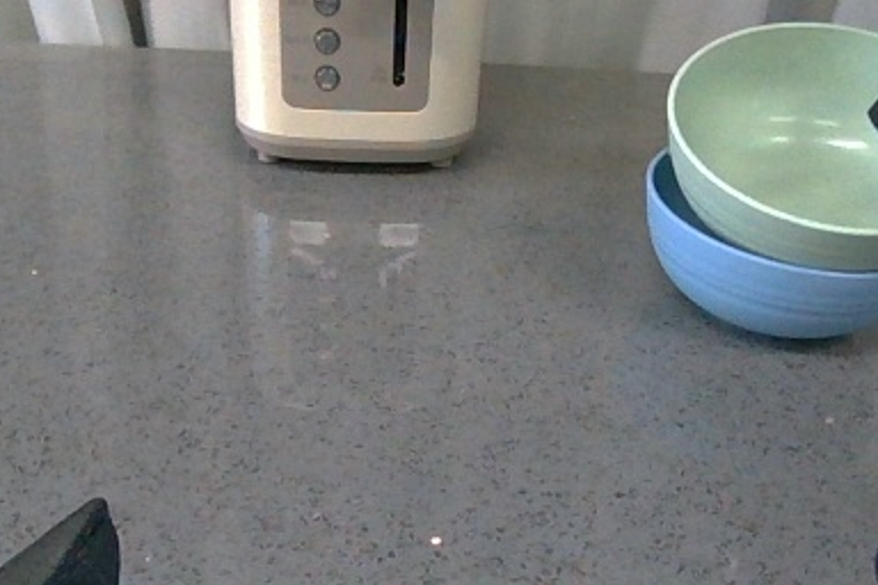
Operator: I need to line up with the green bowl at pixel 787,170. How far sideways? In millimeters, please. Leave out the unit. Use signs: + is right.
Robot: 182
Operator: how far to the blue bowl at pixel 767,295 from the fingertips
In millimeters, please. Leave out the unit.
Robot: 318
Operator: How far is the green bowl at pixel 787,170 beyond where the jaws currently end, along the gripper axis? In millimeters, please. Leave out the unit.
Robot: 356
